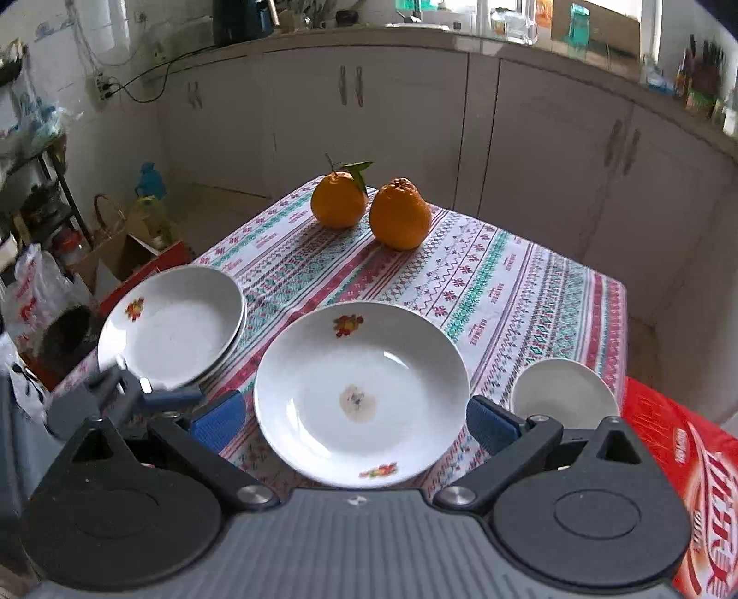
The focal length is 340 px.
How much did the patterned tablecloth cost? Can't tell from the photo.
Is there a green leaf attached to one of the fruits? Yes, there is.
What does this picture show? A gripper reaches toward a kitchen table with a patterned cloth, white plates, a white bowl or cup and two orange fruits, with cabinets behind.
What's the distance to the single plate at pixel [362, 393] from the camera position? I need it in millimeters. 306
If I'm looking through this camera, how far away is point [425, 287]? I need it in millimeters. 398
